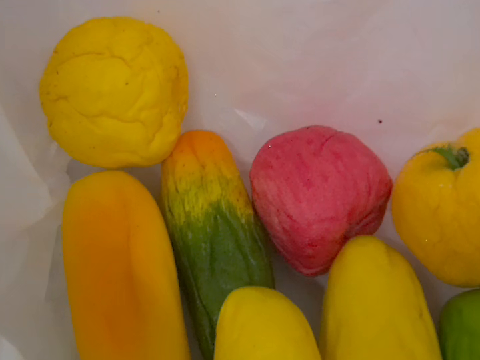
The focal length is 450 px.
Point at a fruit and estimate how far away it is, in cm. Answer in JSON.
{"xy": [315, 197], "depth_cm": 20.4}
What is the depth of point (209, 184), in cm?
22.5
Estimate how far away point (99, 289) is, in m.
0.20
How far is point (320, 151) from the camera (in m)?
0.21
